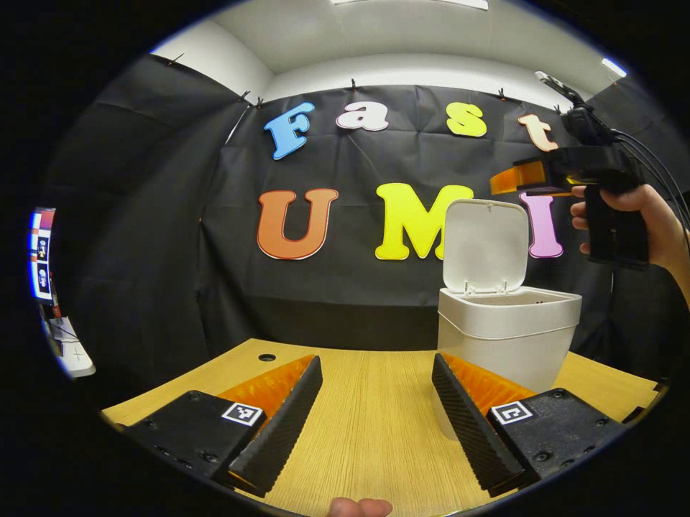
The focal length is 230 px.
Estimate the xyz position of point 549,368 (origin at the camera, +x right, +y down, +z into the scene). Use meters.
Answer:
(0.269, 0.173, 0.182)

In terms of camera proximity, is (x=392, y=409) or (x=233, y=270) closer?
(x=392, y=409)

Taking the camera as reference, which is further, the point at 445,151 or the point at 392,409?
the point at 445,151

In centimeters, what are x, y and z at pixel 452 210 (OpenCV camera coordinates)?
(18.7, -9.8, 36.5)

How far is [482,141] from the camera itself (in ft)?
2.258

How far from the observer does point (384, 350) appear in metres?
0.686

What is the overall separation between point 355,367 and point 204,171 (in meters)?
0.943

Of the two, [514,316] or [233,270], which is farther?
[233,270]

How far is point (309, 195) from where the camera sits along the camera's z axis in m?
0.770

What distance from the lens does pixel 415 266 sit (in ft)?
2.294

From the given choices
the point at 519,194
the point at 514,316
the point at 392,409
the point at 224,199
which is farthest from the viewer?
the point at 224,199

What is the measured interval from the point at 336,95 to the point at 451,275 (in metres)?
1.000

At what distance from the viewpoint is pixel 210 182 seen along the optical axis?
764 millimetres

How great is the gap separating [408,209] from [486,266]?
0.414 m

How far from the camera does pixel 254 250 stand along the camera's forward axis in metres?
0.764

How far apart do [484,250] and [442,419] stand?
1.147 feet

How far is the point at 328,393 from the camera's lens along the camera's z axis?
0.403 m

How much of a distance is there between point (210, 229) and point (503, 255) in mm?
898

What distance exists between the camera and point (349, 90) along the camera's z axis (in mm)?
780

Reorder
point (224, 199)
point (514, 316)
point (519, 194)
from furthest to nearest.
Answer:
point (224, 199) → point (519, 194) → point (514, 316)

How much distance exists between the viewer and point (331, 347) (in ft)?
2.340

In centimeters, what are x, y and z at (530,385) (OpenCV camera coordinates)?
(24.0, 19.9, 18.7)

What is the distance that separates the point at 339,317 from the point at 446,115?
982 mm
